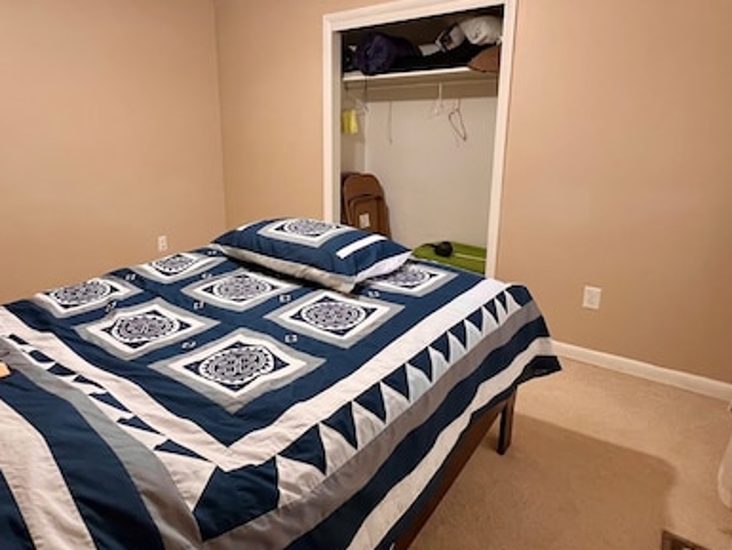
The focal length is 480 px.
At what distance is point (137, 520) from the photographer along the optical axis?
0.78 metres

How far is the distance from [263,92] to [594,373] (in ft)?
9.34

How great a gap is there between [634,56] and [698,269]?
105 centimetres

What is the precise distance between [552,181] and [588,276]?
548 millimetres

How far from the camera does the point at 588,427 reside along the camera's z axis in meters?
2.45

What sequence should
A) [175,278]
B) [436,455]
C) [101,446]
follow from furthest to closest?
[175,278], [436,455], [101,446]

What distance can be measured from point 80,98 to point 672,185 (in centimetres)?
342

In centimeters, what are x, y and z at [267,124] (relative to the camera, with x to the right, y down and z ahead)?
(-81, -120, 359)

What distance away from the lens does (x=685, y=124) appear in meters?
2.43

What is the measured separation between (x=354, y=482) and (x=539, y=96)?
230 centimetres

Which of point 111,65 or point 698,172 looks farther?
point 111,65

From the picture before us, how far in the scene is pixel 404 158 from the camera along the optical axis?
3.83 metres

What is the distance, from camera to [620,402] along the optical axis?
104 inches

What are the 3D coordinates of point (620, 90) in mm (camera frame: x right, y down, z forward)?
(1196, -918, 2497)

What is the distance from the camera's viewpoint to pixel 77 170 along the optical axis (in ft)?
9.62

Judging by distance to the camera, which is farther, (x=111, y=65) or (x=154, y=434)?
(x=111, y=65)

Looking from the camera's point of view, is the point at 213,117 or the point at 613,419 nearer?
the point at 613,419

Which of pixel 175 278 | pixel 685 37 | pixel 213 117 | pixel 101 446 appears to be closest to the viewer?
pixel 101 446

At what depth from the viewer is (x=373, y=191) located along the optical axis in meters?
3.86

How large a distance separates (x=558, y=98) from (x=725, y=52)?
0.65 metres

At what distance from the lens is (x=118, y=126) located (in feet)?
10.1

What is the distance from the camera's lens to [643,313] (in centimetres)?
276

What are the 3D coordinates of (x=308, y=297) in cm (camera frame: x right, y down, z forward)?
(-24, 8, 186)
